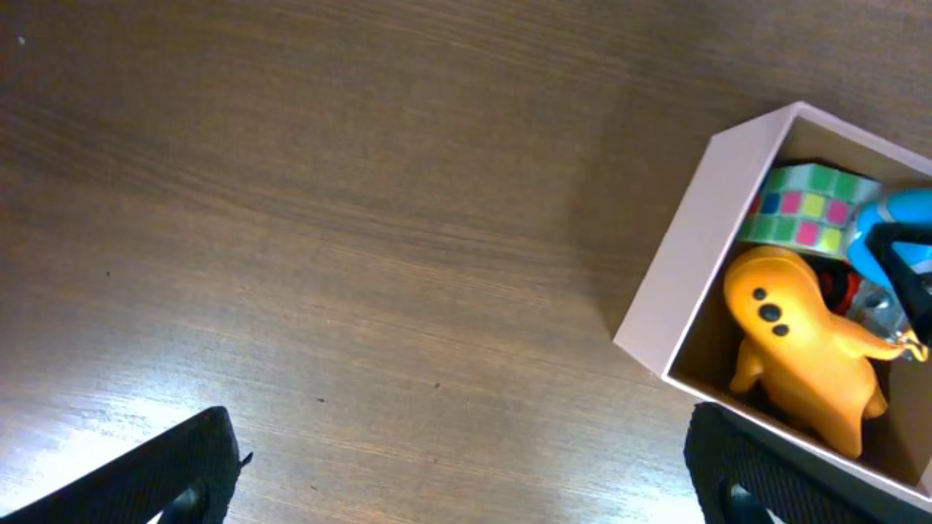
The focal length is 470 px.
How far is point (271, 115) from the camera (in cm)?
38.9
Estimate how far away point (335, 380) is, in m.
0.400
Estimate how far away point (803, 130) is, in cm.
29.1
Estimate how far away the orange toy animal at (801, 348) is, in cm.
31.3
